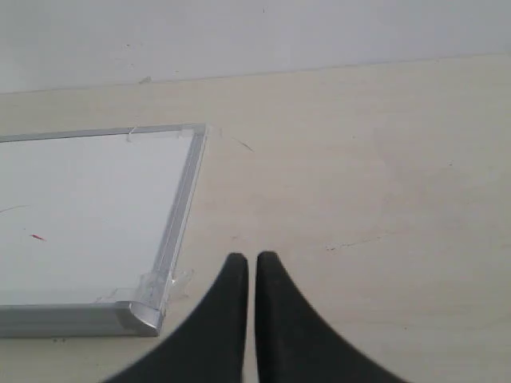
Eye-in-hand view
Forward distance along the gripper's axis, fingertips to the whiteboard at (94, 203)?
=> around 0.283 m
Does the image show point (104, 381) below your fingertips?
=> yes
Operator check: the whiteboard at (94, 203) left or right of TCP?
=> left
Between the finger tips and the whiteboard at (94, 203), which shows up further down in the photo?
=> the finger tips
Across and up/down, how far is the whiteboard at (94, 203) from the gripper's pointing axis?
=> left by 0.165 m, then down by 0.102 m
